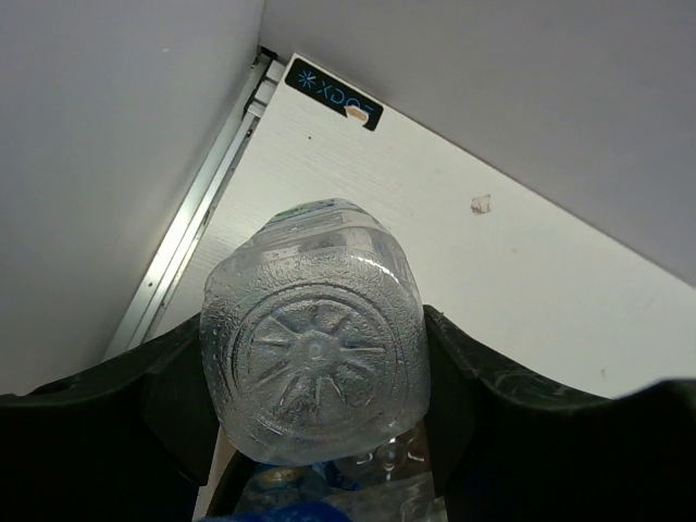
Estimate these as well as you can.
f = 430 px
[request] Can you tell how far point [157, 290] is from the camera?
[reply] 411 mm
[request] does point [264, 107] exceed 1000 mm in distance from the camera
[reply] nope
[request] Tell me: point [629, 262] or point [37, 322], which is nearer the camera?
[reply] point [37, 322]
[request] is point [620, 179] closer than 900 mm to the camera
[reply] yep
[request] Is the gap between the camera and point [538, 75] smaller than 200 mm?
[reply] nope
